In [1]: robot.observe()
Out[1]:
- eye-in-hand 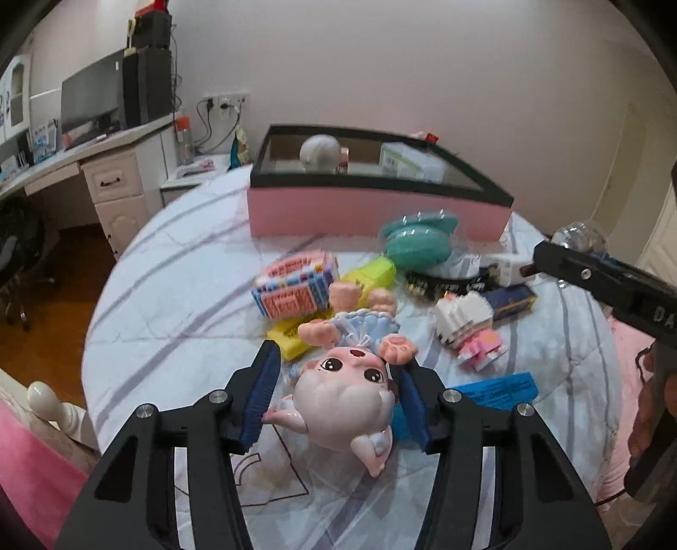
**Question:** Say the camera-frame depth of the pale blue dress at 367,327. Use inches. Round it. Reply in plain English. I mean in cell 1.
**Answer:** About 4 in.

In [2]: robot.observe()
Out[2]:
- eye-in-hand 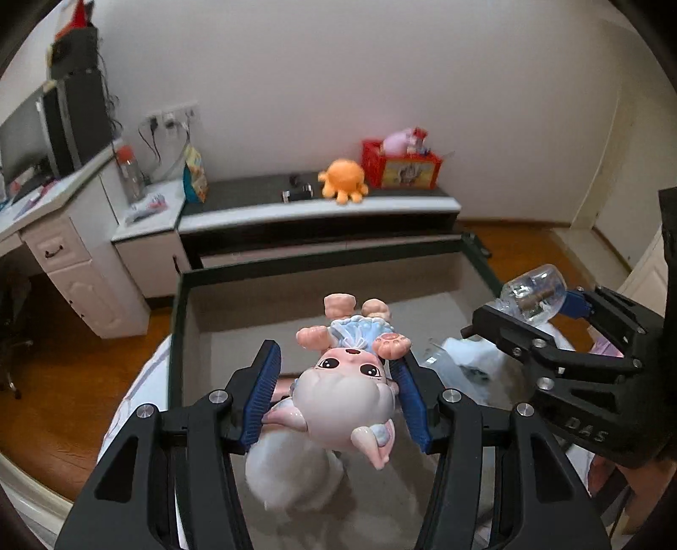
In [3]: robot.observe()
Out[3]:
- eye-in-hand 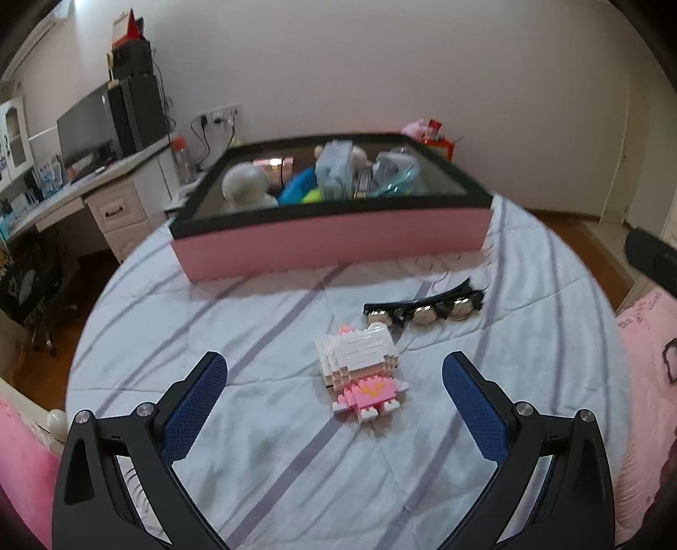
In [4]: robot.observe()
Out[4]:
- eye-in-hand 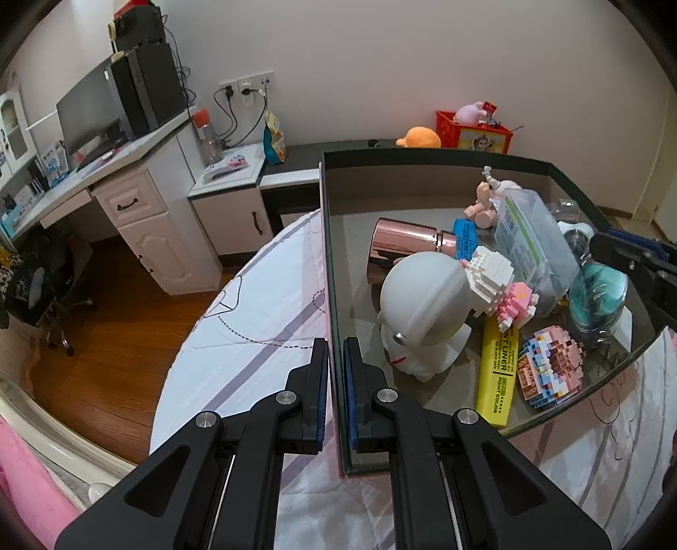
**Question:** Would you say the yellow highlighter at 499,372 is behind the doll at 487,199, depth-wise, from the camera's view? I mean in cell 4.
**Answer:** nope

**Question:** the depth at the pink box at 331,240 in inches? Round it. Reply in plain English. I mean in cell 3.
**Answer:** Depth: 8 in.

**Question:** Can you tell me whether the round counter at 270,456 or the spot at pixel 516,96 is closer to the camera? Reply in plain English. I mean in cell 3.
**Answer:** Closer: the round counter at 270,456

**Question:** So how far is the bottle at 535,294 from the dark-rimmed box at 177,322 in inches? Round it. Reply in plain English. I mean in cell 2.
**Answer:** About 10 in apart.

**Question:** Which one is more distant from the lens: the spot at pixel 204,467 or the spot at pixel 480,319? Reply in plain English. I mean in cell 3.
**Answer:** I think the spot at pixel 480,319.

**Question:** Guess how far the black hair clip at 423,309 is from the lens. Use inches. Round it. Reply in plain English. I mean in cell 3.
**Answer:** The black hair clip at 423,309 sits about 6 in away.

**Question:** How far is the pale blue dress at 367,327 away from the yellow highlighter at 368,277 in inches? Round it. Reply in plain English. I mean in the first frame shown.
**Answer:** The distance is about 3 in.

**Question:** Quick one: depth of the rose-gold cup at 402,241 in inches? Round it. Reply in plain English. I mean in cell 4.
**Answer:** That's 6 in.

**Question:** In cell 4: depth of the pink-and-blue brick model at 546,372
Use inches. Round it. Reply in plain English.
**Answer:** Estimated at 4 in.

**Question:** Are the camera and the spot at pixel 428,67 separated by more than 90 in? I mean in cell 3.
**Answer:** nope

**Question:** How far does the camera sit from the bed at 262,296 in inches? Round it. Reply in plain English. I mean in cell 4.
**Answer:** It's about 7 in away.

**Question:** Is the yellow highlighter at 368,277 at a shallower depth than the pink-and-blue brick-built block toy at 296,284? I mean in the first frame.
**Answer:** nope

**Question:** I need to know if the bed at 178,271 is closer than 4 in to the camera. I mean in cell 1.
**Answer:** nope

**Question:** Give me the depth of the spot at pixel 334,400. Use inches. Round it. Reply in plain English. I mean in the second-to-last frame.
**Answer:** Somewhere near 5 in.

